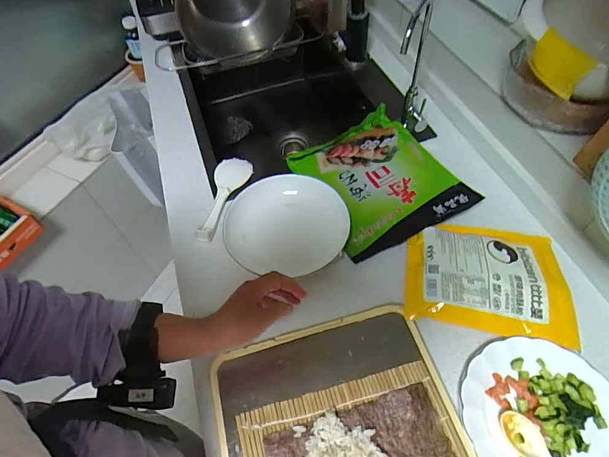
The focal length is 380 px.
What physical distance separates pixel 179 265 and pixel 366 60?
64.3cm

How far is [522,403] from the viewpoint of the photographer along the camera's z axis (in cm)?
45.5

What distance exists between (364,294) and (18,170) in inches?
43.44

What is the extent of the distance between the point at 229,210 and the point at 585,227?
1.831 ft

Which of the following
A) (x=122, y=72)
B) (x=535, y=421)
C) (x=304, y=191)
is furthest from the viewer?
(x=122, y=72)

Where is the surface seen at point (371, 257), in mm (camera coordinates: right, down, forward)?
(105, 45, 596)

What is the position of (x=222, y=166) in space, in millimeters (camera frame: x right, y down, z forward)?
(-157, -118, 722)

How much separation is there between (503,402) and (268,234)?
0.396m

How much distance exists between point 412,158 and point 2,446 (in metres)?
0.671

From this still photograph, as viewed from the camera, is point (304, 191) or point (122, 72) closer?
point (304, 191)

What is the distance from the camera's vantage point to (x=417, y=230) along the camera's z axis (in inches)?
23.55

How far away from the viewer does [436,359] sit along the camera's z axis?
0.505m

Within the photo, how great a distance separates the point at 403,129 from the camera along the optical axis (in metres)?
0.754

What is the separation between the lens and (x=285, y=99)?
1119 millimetres

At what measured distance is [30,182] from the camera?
1.102 metres

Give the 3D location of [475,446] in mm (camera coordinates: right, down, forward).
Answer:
(197, 251, 433)

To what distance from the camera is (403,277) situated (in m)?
0.564

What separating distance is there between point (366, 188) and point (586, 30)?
405 millimetres

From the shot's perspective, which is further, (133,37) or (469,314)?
(133,37)

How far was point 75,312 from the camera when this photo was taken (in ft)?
1.150

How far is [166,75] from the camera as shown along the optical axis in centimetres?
94.2

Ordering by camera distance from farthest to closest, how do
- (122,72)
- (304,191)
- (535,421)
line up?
(122,72)
(304,191)
(535,421)

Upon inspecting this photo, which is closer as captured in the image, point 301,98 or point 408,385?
point 408,385
